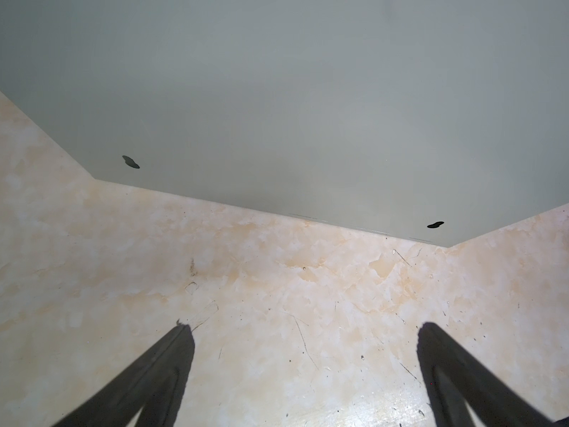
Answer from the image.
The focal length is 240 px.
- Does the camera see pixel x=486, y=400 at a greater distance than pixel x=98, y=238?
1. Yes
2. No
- 2
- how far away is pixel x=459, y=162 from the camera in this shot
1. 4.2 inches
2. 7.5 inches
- 2
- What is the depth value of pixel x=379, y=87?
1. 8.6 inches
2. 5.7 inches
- 2
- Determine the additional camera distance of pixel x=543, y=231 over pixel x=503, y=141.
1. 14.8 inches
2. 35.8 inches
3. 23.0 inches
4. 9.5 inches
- 4
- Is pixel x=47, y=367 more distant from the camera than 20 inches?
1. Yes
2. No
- 2
